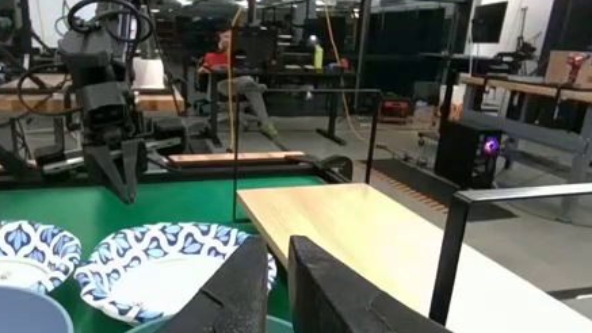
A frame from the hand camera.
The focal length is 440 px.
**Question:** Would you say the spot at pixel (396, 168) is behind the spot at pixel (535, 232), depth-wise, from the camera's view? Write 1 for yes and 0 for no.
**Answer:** 1

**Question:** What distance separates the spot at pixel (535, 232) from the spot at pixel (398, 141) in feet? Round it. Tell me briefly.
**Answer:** That's roughly 7 ft.

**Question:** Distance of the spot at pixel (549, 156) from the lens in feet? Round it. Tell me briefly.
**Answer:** Approximately 12 ft.

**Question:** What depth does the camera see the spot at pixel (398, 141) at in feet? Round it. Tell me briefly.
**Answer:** About 16 ft from the camera.

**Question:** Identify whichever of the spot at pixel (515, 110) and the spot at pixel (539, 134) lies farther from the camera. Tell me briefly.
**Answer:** The spot at pixel (515, 110), I'd say.

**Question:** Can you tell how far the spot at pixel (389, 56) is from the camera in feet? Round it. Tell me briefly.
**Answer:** The spot at pixel (389, 56) sits about 17 ft away.

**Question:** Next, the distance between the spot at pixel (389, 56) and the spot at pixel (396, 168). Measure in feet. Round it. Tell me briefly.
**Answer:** 6 ft

